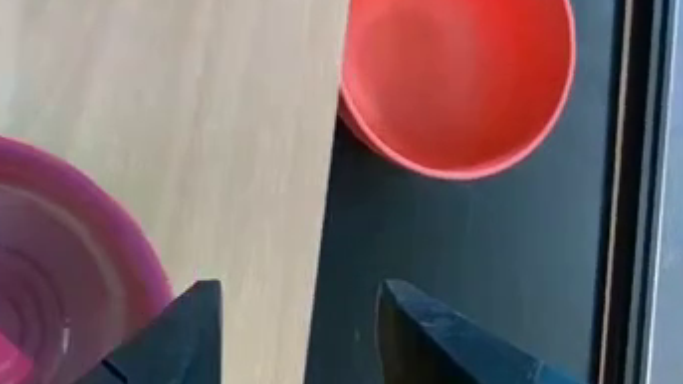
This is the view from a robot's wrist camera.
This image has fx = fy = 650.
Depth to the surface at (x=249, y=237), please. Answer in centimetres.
24.6 centimetres.
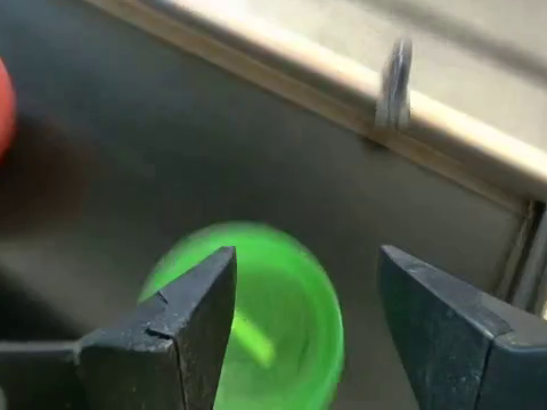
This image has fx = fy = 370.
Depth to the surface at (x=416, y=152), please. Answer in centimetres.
30.2 centimetres.
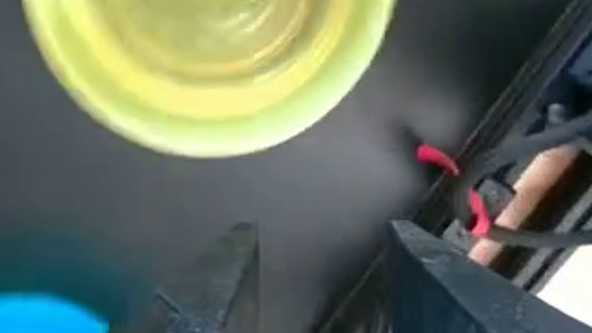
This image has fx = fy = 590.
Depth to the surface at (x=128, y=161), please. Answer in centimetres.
23.5 centimetres.
